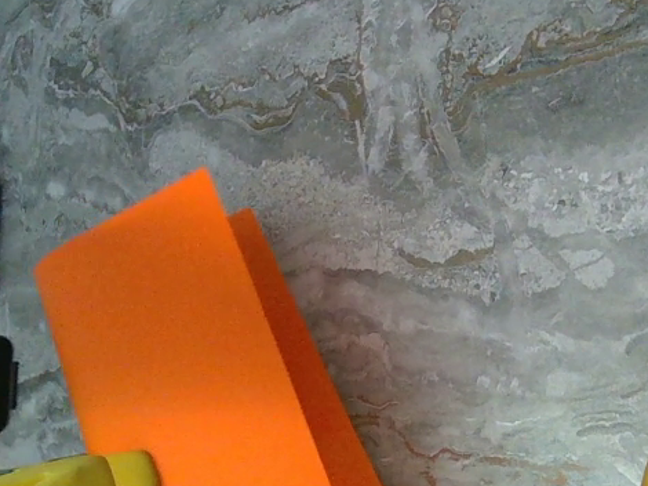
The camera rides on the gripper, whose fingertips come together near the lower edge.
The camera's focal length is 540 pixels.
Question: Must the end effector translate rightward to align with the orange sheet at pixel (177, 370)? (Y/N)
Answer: N

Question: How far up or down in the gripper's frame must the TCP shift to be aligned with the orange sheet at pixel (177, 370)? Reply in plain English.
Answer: It's 0.041 metres down.

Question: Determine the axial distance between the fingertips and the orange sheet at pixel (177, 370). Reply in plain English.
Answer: 0.090 metres in the pointing direction.

